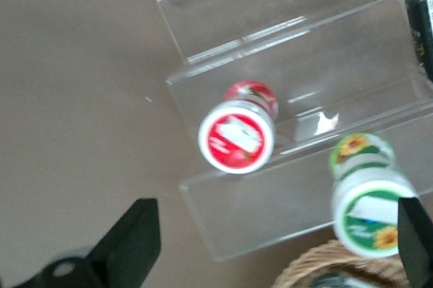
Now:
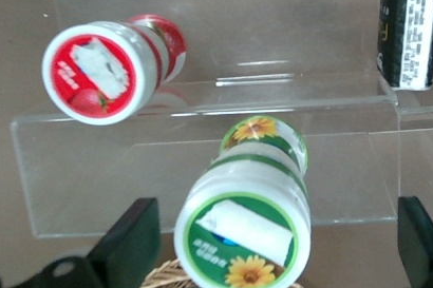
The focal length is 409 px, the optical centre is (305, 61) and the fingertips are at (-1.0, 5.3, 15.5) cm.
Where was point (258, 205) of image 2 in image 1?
[382, 194]
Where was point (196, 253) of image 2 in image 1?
[352, 234]
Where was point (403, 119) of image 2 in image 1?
out of view
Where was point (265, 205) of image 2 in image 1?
[386, 193]
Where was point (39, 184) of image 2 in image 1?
[211, 223]
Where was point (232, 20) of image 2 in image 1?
[301, 68]
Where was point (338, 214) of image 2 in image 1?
[425, 187]
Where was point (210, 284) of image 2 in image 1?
[365, 250]
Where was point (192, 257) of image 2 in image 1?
[350, 237]
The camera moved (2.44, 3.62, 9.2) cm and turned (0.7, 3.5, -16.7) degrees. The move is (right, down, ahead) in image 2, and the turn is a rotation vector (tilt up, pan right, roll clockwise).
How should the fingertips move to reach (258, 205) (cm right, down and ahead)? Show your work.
In image 1: (382, 194)
Lens distortion: small
Without the rotation = (382, 194) rotated by (-0.7, -3.5, 16.7) degrees = (315, 211)
Disparity in x = 315 - 258 = 57 px
Pixels from centre = 315 - 305 = 10 px
Depth = (focal length × move right - pixels from centre × move ahead) / disparity = (409 × 2.44 - 10 × 9.2) / 57 = (997.96 - 92) / 57 = 905.96 / 57 = 15.9 cm
Right of the camera = (x - centre x) × depth / focal length = (258 - 305) × 15.9 / 409 = -1.8 cm
Down from the camera = (y - centre y) × depth / focal length = (205 - 61) × 15.9 / 409 = 5.6 cm
From the fingertips = (right, down, depth) - fingertips = (-1.8, 5.6, 15.9) - (-1.0, 5.3, 15.5) = (-0.8, 0.3, 0.4) cm
Between the fingers? yes
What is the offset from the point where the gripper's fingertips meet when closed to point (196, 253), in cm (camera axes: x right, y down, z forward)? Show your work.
In image 1: (352, 234)
Lens distortion: small
Without the rotation = (352, 234) rotated by (-0.7, -3.5, 16.7) degrees = (275, 242)
Disparity in x = 275 - 196 = 79 px
Pixels from centre = 275 - 305 = -30 px
Depth = (focal length × move right - pixels from centre × move ahead) / disparity = (409 × 2.44 - (-30) × 9.2) / 79 = (997.96 - (-276)) / 79 = 1273.96 / 79 = 16.1 cm
Right of the camera = (x - centre x) × depth / focal length = (196 - 305) × 16.1 / 409 = -4.3 cm
Down from the camera = (y - centre y) × depth / focal length = (253 - 61) × 16.1 / 409 = 7.6 cm
From the fingertips = (right, down, depth) - fingertips = (-4.3, 7.6, 16.1) - (-1.0, 5.3, 15.5) = (-3.3, 2.3, 0.6) cm
Between the fingers? no
